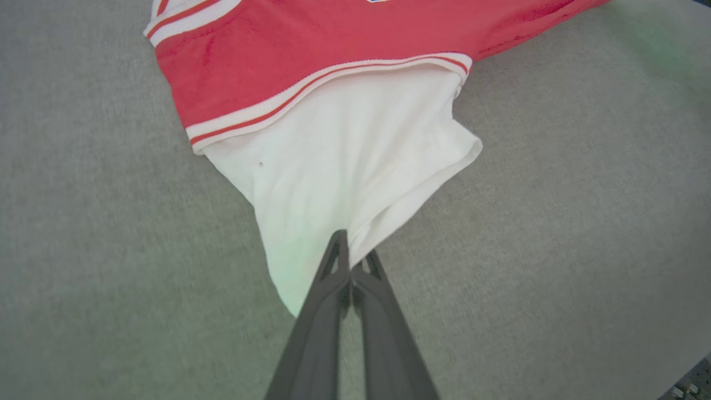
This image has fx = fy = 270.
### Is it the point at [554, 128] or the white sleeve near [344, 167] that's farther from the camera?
The point at [554, 128]

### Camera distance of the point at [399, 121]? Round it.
About 0.15 meters

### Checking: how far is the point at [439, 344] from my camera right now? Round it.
About 0.16 meters

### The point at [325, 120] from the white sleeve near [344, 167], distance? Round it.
About 0.03 meters

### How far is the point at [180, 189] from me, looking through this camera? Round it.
About 0.16 meters

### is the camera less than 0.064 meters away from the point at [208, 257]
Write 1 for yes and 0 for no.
0

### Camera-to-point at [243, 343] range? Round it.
About 0.15 meters

